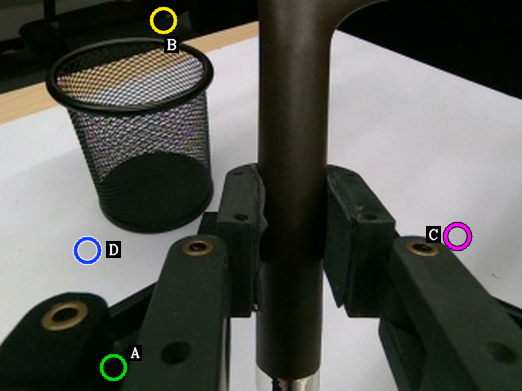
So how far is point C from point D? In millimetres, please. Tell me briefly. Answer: ~257mm
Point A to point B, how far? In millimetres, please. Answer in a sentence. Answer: It's about 1207mm.
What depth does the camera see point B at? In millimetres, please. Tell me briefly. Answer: 1090mm.
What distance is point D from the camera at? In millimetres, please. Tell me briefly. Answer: Maybe 231mm.
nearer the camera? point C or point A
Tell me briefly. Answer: Point A.
